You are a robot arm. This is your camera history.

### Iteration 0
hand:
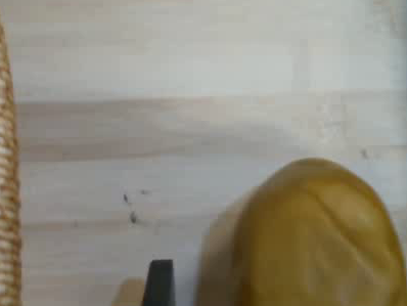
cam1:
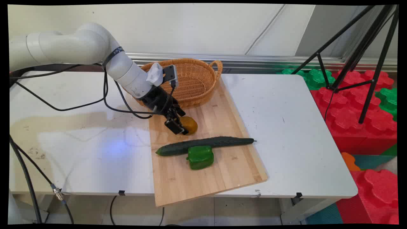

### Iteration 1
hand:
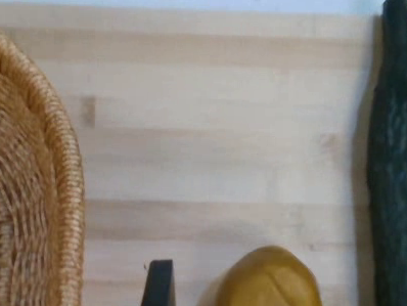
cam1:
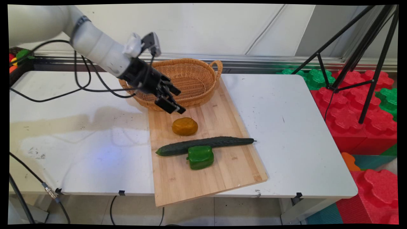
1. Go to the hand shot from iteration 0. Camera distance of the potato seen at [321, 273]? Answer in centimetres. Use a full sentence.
The potato seen at [321, 273] is at a depth of 17.7 cm.
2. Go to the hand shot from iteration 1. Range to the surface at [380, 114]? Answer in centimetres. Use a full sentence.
The surface at [380, 114] lies at roughly 36.8 cm from the camera.
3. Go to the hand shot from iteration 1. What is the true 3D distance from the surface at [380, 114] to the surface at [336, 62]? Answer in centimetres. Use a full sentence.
The vector from the surface at [380, 114] to the surface at [336, 62] has a length of 6.1 cm.
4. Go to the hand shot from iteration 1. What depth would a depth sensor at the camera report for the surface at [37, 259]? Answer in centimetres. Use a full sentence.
From the lens, the surface at [37, 259] is about 33.0 cm away.
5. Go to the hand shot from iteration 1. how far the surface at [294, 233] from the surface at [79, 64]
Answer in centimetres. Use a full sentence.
Going straight from the surface at [294, 233] to the surface at [79, 64] covers 17.3 cm.
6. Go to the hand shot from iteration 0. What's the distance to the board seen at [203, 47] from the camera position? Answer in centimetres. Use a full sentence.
The distance between the camera and the board seen at [203, 47] comes out to 25.7 cm.
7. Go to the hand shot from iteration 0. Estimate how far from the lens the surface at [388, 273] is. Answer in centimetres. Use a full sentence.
The surface at [388, 273] lies at roughly 18.1 cm from the camera.
